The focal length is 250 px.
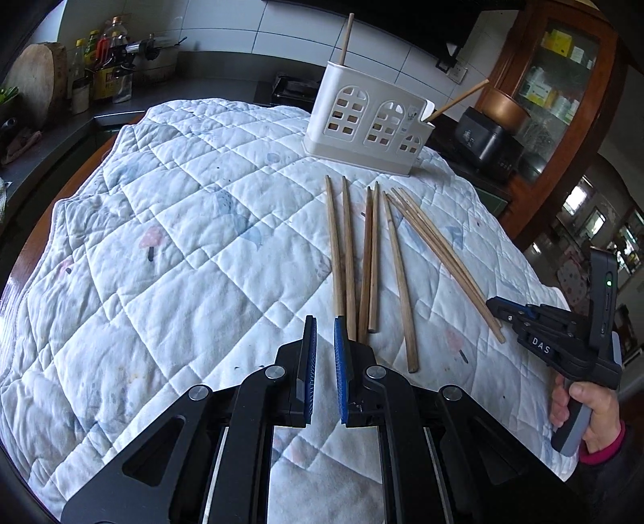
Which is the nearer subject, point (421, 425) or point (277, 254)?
point (421, 425)

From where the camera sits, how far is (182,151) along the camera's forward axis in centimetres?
26.3

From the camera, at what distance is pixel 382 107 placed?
0.292m

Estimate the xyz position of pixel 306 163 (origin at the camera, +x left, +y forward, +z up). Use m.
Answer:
(0.026, 0.318, 0.132)

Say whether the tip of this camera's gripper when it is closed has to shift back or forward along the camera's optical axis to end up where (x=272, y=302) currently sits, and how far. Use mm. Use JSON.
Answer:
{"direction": "forward", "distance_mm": 38}

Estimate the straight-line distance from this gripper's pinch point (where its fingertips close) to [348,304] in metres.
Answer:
0.052

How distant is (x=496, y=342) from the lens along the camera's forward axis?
209 mm

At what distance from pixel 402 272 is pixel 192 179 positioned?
9.27 inches

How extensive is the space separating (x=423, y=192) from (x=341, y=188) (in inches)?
6.48

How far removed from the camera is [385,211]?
0.296 m

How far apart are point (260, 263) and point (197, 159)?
0.595ft

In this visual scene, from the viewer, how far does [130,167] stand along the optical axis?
0.711 feet

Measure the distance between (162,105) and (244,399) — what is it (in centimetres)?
56.8

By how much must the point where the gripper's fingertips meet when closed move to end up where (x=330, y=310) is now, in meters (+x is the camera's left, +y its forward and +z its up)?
(-0.004, 0.048, -0.002)

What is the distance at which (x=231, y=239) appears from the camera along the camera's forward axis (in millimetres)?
195

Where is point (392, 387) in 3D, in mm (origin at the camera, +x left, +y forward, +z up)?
(-22, 70, -40)

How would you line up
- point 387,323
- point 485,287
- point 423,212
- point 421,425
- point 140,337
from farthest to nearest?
1. point 423,212
2. point 485,287
3. point 387,323
4. point 140,337
5. point 421,425

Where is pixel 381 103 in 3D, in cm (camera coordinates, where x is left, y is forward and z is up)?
(-7.9, 28.9, 21.7)

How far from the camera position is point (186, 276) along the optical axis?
15.9 cm

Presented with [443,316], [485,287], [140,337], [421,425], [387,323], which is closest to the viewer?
[421,425]

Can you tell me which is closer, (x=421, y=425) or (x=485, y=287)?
(x=421, y=425)

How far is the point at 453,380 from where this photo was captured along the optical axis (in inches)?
6.45

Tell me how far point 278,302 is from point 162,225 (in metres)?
0.125

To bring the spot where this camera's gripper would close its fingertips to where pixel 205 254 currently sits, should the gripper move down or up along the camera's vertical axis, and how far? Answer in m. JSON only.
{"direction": "up", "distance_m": 0.039}

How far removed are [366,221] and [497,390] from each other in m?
0.221

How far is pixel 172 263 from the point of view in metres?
0.162

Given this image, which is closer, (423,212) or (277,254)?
(277,254)
